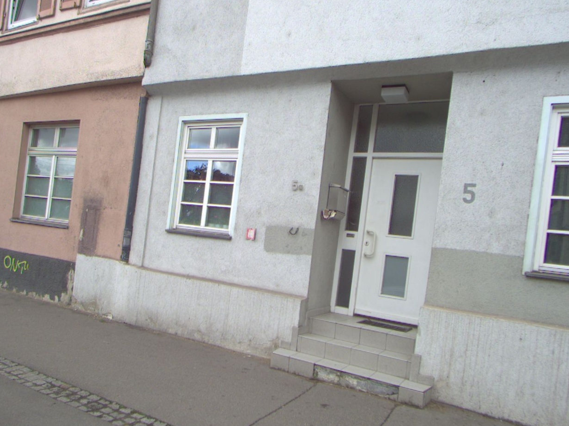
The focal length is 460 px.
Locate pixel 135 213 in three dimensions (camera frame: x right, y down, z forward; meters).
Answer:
(-2.34, 0.00, 6.98)

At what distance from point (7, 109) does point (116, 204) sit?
11.8 ft

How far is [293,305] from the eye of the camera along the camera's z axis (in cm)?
550

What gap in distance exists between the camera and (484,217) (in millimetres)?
4941

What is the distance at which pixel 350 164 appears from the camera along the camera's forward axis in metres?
6.51

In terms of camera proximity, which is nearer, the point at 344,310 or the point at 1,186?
the point at 344,310

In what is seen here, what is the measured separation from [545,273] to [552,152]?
1.15 m

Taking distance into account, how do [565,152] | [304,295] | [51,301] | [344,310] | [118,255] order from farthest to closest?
1. [51,301]
2. [118,255]
3. [344,310]
4. [304,295]
5. [565,152]

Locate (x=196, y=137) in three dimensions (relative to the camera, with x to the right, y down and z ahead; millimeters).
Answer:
(-1392, -1141, 7132)

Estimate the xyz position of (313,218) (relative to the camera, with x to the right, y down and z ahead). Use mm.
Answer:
(353, 66, 5723)

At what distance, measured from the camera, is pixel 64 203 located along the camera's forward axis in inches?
313

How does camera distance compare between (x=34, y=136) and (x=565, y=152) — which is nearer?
(x=565, y=152)

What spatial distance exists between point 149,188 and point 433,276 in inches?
169

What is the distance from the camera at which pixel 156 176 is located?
693 cm

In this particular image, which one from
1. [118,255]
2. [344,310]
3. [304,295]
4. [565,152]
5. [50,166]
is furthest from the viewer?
[50,166]

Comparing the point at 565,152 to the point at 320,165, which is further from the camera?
the point at 320,165

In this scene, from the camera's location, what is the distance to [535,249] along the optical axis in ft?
15.4

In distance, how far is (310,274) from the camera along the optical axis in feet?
18.6

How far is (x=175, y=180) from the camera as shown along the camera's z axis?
6.79 metres

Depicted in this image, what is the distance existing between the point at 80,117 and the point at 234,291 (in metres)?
4.28

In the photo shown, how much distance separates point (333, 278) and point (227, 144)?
2463 millimetres

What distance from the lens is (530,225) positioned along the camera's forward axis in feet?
15.6

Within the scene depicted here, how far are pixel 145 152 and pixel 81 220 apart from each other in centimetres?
162
